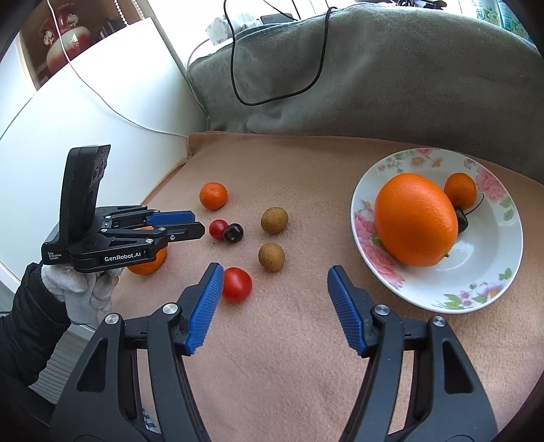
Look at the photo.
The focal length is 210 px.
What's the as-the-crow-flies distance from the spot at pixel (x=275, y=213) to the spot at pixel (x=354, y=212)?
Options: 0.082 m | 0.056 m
0.082 m
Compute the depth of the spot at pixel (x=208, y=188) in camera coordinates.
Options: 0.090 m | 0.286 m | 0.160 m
0.286 m
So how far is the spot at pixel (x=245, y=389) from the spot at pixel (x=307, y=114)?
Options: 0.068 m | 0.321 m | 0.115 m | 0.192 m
0.321 m
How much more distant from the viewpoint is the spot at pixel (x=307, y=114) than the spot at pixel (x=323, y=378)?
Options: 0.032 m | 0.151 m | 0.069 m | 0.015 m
0.151 m
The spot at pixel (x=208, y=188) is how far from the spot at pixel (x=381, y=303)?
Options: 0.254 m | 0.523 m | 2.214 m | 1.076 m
0.254 m
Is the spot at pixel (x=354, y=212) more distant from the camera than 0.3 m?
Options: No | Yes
No
